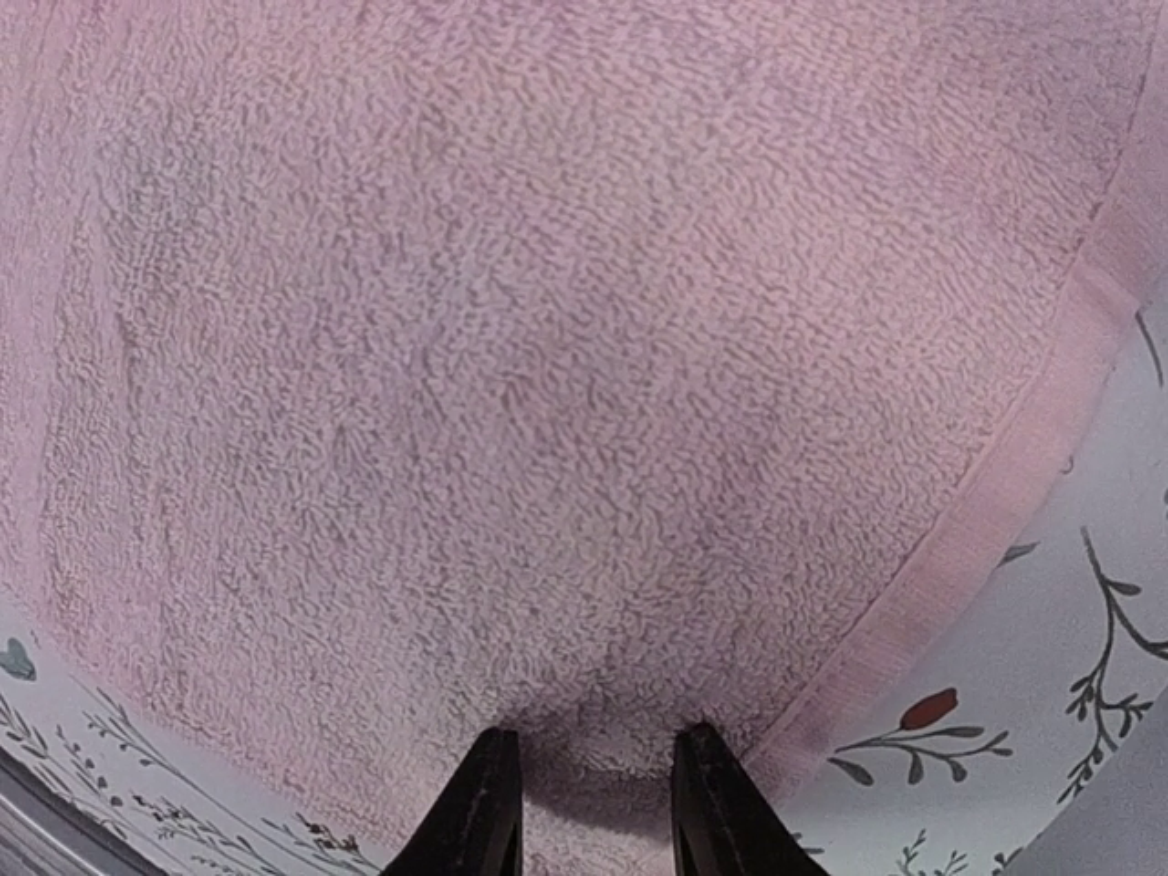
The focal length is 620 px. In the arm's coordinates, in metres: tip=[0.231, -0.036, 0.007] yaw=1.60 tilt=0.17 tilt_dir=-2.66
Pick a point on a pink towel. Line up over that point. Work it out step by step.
Pink towel: at (586, 375)
Where the gripper would land: (596, 744)
Offset right in the image ~ 0.000 m
Offset up in the image ~ 0.062 m
Image right, in the arm's axes = (cos(yaw), sin(yaw)) = (cos(1.60), sin(1.60)) = (-0.029, 1.000)
Image up, in the arm's axes = (-sin(yaw), cos(yaw)) = (-1.000, -0.029)
Move = offset right * image right + offset up * image up = 0.000 * (-0.029, 1.000) + 0.062 * (-1.000, -0.029) = (-0.062, -0.002) m
New position = tip + move = (0.231, -0.036) + (-0.062, -0.002) = (0.169, -0.038) m
Length of the move = sqrt((-0.062)**2 + (-0.002)**2) = 0.062 m
Already lined up (within 0.02 m)? 0.062 >= 0.02, so no
